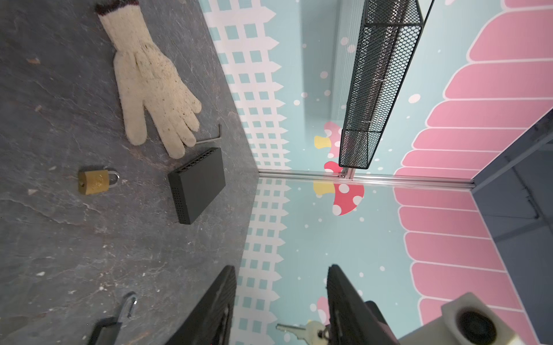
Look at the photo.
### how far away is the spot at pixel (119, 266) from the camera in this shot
10.4 inches

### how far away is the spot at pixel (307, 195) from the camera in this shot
35.8 inches

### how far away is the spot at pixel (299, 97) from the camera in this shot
24.8 inches

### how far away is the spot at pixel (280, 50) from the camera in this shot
20.4 inches

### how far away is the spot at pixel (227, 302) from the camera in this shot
3.2 inches

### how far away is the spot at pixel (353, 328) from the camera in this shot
2.5 inches

